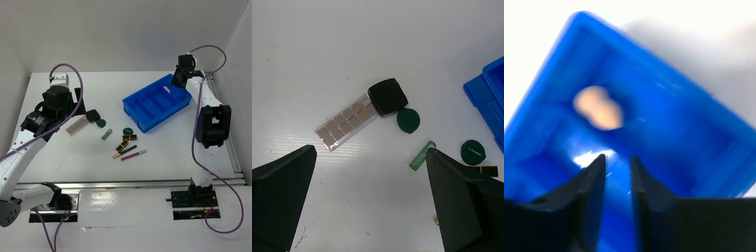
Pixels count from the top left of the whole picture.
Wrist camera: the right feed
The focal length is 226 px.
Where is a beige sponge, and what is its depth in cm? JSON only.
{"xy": [598, 108], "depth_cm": 23.7}
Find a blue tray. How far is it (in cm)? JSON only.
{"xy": [750, 145], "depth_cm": 17.5}
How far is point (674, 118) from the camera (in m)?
0.257
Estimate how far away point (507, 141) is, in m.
0.215
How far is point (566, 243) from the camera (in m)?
0.060
